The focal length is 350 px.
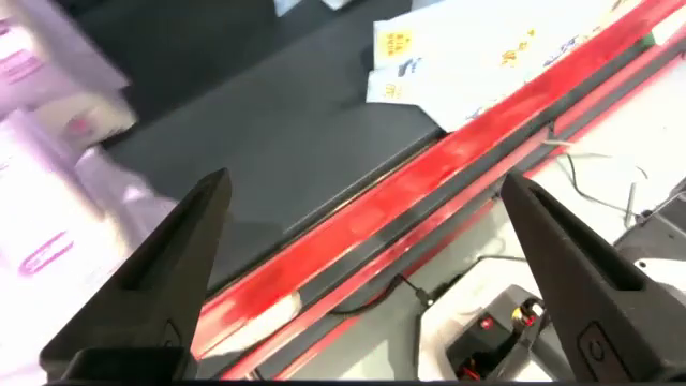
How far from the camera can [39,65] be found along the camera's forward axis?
19.9 centimetres

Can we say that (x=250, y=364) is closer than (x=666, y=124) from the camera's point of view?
Yes

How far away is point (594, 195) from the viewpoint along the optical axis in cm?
120.0

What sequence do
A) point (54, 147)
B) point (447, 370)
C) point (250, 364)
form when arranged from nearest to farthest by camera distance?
point (54, 147), point (250, 364), point (447, 370)

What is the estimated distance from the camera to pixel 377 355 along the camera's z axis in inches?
43.16

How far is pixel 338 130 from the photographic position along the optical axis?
276 millimetres

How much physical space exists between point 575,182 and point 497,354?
0.69 m

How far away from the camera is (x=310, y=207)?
10.10 inches

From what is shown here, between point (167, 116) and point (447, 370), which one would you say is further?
point (447, 370)

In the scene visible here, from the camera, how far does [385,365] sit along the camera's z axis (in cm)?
108.1

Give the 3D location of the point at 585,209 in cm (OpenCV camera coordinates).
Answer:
(84.6, 3.9, 118.6)

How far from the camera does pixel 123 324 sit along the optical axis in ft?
0.23

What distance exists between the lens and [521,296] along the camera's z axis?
3.042 ft

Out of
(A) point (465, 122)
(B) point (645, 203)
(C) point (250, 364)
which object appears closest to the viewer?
(A) point (465, 122)

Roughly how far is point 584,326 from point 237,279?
0.695 feet

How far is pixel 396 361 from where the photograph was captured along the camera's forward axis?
1.07 m

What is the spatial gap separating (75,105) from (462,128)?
0.27 meters

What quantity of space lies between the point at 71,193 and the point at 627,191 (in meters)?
1.54

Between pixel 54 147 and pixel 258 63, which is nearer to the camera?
pixel 54 147

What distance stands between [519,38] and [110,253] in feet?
0.75

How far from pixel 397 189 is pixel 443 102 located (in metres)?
0.07

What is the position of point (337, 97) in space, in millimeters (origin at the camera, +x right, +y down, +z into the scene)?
(-2, -83, 286)

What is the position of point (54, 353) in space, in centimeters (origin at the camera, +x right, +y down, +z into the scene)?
(-5.3, 2.9, 6.4)
